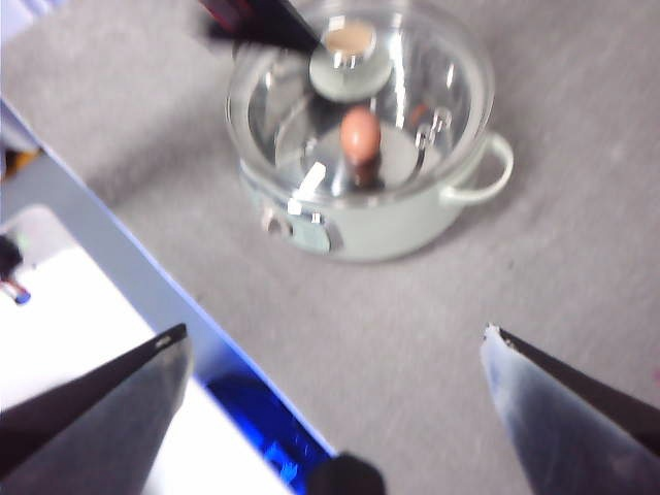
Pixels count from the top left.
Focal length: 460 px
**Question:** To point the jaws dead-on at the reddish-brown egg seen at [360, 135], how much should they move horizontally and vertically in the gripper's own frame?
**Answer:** right 2.3 cm and up 0.8 cm

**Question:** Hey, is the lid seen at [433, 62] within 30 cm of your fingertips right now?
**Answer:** no

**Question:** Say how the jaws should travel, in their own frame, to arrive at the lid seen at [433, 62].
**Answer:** right 9.2 cm, up 7.5 cm and forward 36.4 cm

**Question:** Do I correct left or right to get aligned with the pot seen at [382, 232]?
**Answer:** right

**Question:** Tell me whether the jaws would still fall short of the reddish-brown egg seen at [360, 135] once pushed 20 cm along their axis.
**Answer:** yes

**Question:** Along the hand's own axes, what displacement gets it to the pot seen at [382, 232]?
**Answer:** right 4.0 cm, down 6.6 cm and forward 27.4 cm

